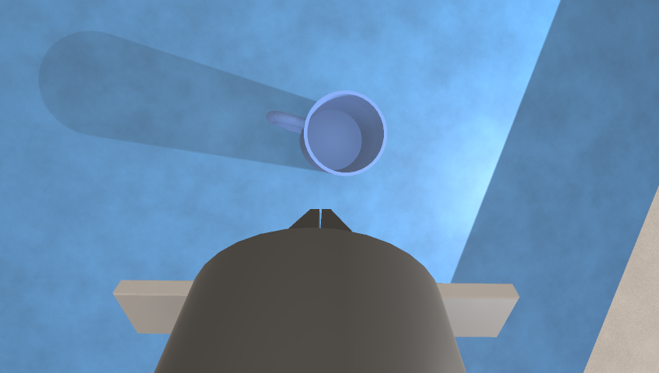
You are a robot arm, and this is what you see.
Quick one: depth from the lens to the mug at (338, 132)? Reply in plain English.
Seen from the camera, the mug at (338, 132) lies at a depth of 361 mm.
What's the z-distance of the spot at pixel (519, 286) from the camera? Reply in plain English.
Judging by eye, the spot at pixel (519, 286) is 411 mm from the camera.
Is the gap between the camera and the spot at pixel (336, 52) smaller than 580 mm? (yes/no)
yes
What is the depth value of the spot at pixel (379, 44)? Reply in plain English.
The estimated depth of the spot at pixel (379, 44) from the camera is 364 mm.
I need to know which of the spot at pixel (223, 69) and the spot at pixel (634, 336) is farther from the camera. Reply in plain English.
Of the spot at pixel (223, 69) and the spot at pixel (634, 336), the one farther from the camera is the spot at pixel (634, 336).
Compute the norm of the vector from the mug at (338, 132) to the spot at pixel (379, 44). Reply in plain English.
The straight-line distance between the mug at (338, 132) and the spot at pixel (379, 44) is 112 mm.
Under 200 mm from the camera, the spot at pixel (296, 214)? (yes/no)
no
